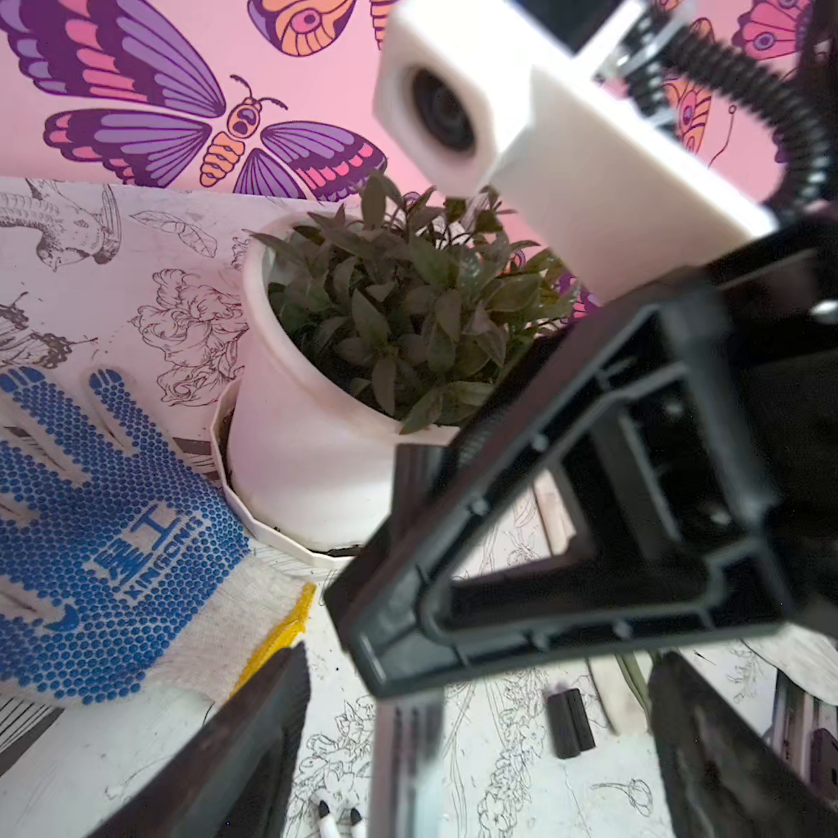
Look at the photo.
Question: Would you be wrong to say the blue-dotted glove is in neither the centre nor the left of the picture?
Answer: Yes.

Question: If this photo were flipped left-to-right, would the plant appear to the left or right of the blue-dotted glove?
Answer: Left.

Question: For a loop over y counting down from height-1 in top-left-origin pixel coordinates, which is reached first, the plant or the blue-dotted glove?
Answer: The blue-dotted glove.

